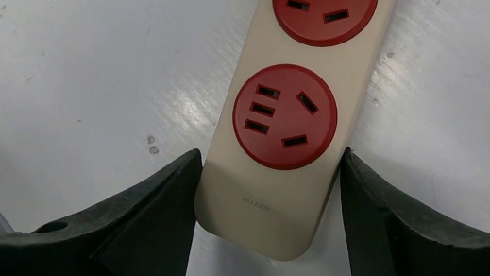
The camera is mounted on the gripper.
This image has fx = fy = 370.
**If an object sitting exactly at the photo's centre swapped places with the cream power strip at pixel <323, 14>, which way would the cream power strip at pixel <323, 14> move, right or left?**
left

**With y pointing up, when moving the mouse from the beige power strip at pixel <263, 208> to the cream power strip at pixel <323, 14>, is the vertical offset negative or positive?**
positive

